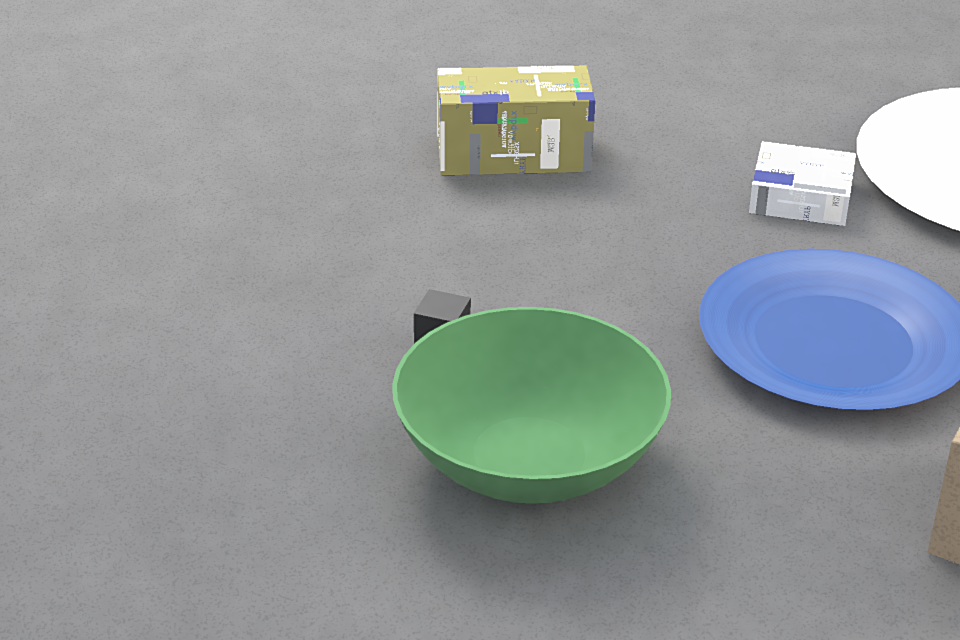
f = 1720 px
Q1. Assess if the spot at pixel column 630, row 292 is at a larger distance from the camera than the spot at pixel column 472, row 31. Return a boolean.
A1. false

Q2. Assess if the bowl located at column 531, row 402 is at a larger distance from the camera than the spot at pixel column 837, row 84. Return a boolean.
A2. false

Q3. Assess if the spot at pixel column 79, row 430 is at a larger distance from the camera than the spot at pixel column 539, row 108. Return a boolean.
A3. false

